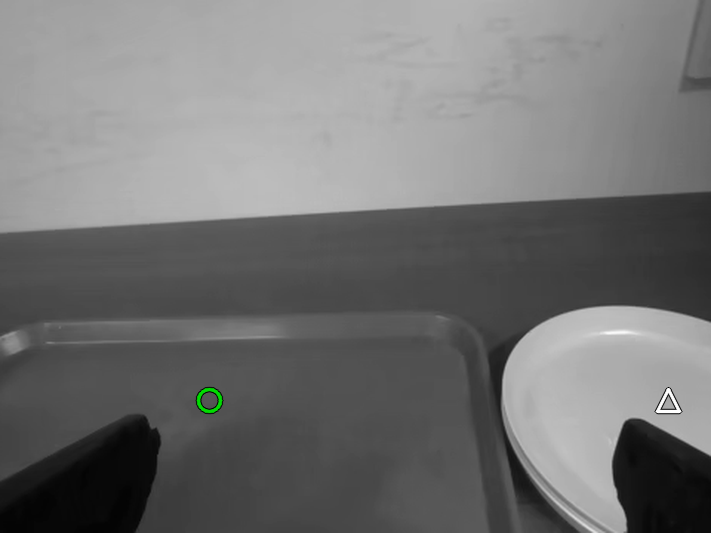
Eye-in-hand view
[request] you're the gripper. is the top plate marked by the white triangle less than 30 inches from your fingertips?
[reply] yes
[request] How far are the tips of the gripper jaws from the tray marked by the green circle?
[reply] The fingertips are 11.0 inches from the tray marked by the green circle.
